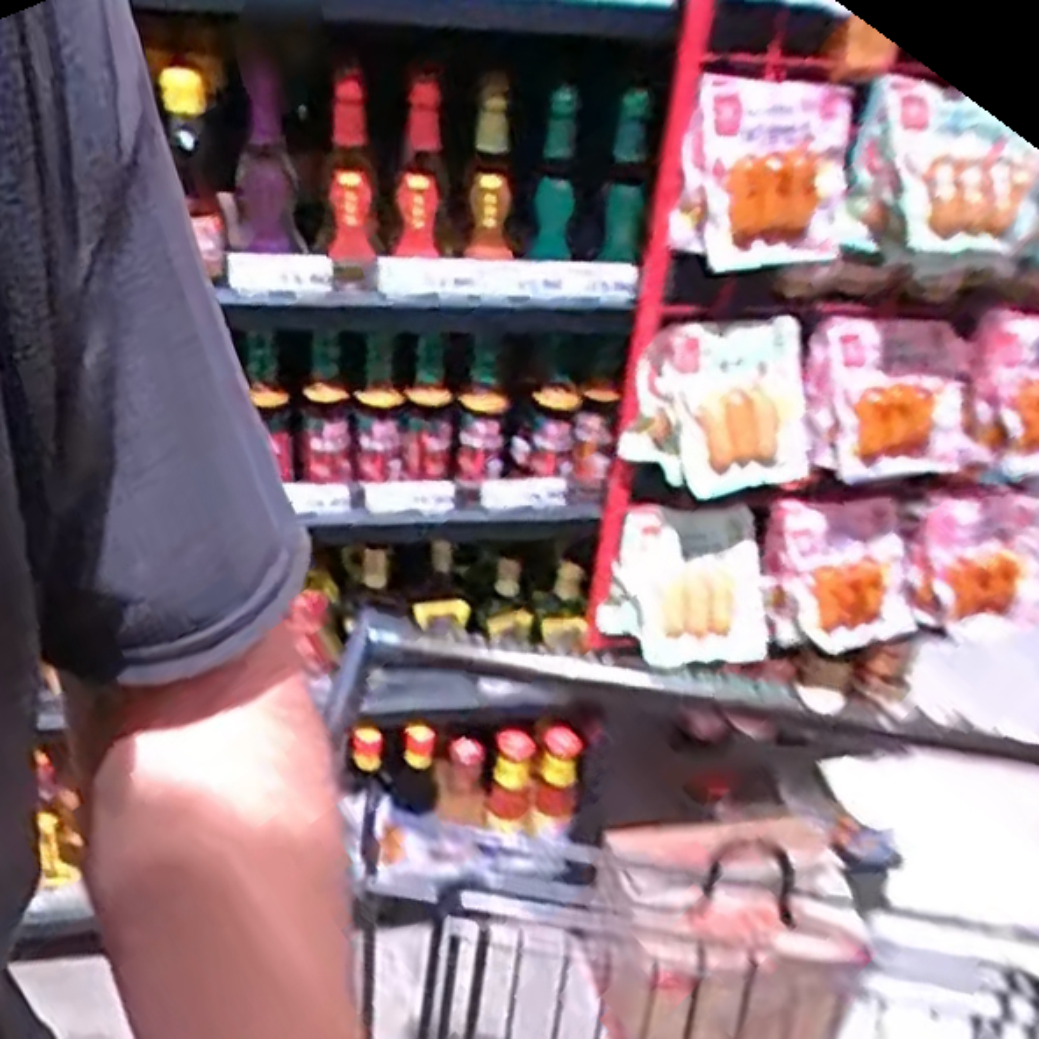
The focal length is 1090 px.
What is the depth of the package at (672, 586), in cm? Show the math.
Endpoints: (597, 610), (766, 610)
True size: about 16.5 cm
Size in pixels = 766 - 597 = 169 px
Depth = focal length * true size / size in pixels = 1090 * 16.5 / 169 = 106.4 cm
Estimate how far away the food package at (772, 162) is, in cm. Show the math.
Endpoints: (755, 78), (755, 270)
True size: about 14.6 cm
Size in pixels = 270 - 78 = 192 px
Depth = focal length * true size / size in pixels = 1090 * 14.6 / 192 = 82.9 cm
